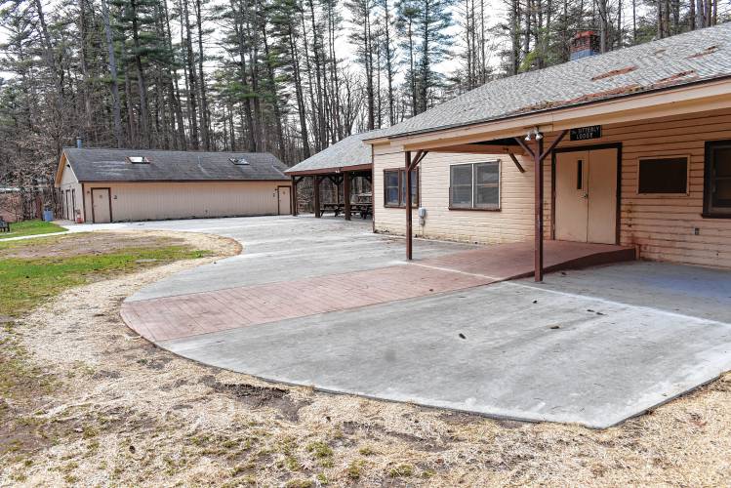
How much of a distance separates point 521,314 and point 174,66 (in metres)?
36.2

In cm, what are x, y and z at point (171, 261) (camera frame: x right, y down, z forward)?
(-427, 38, 1070)

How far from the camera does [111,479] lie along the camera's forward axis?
94.6 inches

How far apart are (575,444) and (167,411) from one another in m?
2.48

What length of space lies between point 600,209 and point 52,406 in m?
9.17

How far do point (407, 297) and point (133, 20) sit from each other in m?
34.4

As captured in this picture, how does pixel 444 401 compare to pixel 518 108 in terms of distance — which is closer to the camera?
pixel 444 401

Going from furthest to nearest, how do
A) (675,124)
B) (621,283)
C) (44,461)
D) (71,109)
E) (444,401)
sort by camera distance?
(71,109), (675,124), (621,283), (444,401), (44,461)

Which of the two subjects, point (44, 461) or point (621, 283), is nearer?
point (44, 461)

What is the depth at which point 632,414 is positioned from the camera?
9.57 ft

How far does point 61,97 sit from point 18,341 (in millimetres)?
33220

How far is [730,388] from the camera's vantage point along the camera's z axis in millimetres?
3256

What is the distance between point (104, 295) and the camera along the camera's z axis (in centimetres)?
721

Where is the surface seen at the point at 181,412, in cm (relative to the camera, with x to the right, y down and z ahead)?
(-119, 109, 315)

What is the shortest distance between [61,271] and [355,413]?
28.2 ft

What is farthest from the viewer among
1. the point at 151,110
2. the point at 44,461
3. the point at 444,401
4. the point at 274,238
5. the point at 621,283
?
the point at 151,110

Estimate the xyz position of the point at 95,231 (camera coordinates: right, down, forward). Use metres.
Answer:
(-10.84, -0.49, 19.53)

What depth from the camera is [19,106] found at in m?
37.3

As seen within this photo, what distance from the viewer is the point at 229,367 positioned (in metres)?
3.98

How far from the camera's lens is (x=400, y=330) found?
4.89 m

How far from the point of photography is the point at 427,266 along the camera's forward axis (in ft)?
28.0

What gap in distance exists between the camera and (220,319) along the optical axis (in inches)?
218

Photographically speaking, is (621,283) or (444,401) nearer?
(444,401)
